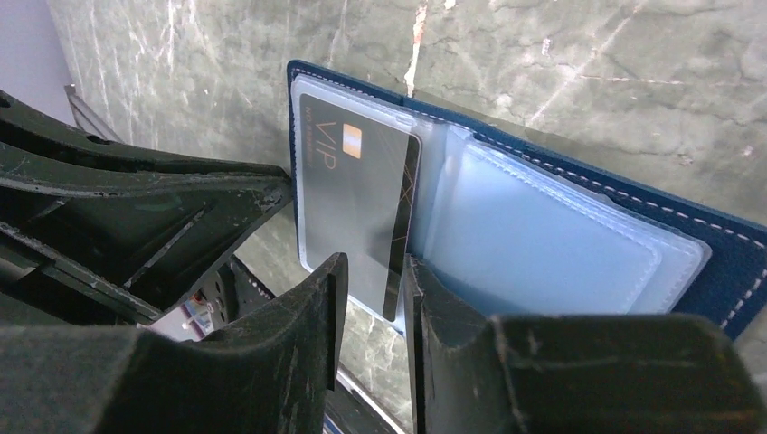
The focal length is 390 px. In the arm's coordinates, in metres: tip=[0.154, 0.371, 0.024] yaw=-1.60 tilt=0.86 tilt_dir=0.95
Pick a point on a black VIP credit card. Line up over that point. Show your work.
Black VIP credit card: pixel (358, 167)
Where the gripper would land: (383, 260)
Offset right in the image ≈ -0.008 m
Offset up in the image ≈ 0.036 m
Image right, in the arm's axes = (cos(yaw), sin(yaw)) = (cos(-1.60), sin(-1.60)) = (-0.029, -1.000)
Image up, in the arm's axes = (-sin(yaw), cos(yaw)) = (1.000, -0.029)
Move = offset right × image right + offset up × image up = -0.008 × (-0.029, -1.000) + 0.036 × (1.000, -0.029) = (0.036, 0.007) m
Target = tip + move = (0.154, 0.371) + (0.036, 0.007) = (0.190, 0.378) m
Length of the move = √(0.036² + 0.007²) = 0.037 m
Lined up already (within 0.02 m)? 0.037 ≥ 0.02, so no
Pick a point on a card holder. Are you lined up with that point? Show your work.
Card holder: pixel (640, 252)
Where the gripper would land: (383, 260)
Offset right in the image ≈ 0.080 m
Offset up in the image ≈ 0.034 m
Image right, in the arm's axes = (cos(yaw), sin(yaw)) = (cos(-1.60), sin(-1.60)) = (-0.029, -1.000)
Image up, in the arm's axes = (-sin(yaw), cos(yaw)) = (1.000, -0.029)
Move = offset right × image right + offset up × image up = 0.080 × (-0.029, -1.000) + 0.034 × (1.000, -0.029) = (0.032, -0.081) m
Target = tip + move = (0.154, 0.371) + (0.032, -0.081) = (0.186, 0.290) m
Length of the move = √(0.032² + (-0.081)²) = 0.087 m
Lined up (within 0.02 m)? 0.087 ≥ 0.02, so no
